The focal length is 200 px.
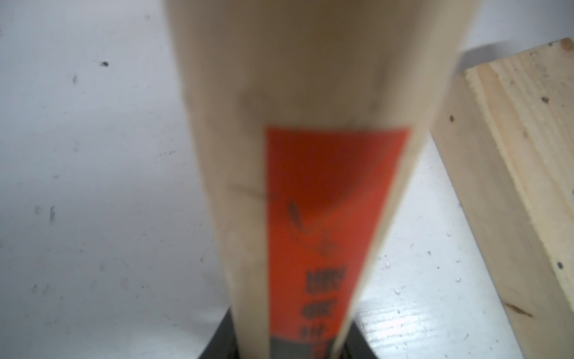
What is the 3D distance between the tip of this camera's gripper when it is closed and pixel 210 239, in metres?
0.069

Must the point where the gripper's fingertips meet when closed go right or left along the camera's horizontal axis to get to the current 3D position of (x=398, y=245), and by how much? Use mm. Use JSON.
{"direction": "right", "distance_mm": 79}

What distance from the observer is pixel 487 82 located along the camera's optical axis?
0.119 metres

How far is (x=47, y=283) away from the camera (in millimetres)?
133

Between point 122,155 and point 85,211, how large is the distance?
0.141ft

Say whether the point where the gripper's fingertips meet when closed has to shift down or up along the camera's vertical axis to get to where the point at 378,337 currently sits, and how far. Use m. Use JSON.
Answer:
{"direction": "down", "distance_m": 0.050}

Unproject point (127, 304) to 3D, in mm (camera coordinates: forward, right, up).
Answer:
(132, -104, -79)

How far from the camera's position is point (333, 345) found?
66 mm

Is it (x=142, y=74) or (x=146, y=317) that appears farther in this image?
(x=142, y=74)

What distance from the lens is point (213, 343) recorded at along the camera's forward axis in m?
0.062

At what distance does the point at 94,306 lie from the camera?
0.132 meters

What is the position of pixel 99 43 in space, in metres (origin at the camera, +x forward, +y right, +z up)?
(0.161, -0.149, 0.098)

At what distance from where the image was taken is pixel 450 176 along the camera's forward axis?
148 millimetres

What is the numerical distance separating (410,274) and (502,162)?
0.083 metres

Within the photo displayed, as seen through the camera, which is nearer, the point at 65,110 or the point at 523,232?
the point at 523,232

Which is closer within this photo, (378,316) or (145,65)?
(378,316)

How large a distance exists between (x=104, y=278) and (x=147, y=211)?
0.048 m

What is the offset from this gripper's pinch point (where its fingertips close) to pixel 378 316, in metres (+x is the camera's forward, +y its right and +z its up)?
(0.039, 0.062, -0.038)

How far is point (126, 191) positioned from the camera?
0.471ft

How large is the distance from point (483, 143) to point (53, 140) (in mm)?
290

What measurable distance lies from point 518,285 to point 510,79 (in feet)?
0.385

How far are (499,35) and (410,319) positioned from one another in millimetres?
227

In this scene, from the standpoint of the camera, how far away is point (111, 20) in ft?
0.538

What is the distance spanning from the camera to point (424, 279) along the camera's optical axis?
0.139 metres

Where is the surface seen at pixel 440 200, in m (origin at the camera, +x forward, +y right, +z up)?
(0.147, 0.113, -0.017)
